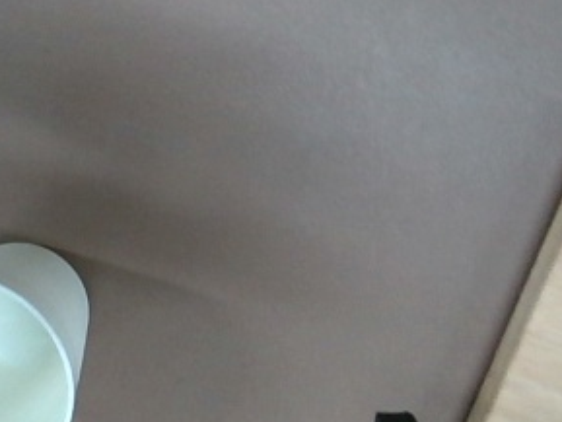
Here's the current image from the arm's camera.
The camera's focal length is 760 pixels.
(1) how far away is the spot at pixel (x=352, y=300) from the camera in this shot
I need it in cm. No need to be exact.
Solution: 31cm
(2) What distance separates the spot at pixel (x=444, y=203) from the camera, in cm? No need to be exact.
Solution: 31cm
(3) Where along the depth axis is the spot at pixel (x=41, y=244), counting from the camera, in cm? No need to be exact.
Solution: 30cm
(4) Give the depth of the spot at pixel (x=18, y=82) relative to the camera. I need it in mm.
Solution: 289mm
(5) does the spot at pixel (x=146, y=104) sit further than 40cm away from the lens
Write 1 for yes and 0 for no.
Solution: 0
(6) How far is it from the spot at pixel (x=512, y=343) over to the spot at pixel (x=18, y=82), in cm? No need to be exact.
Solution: 22cm
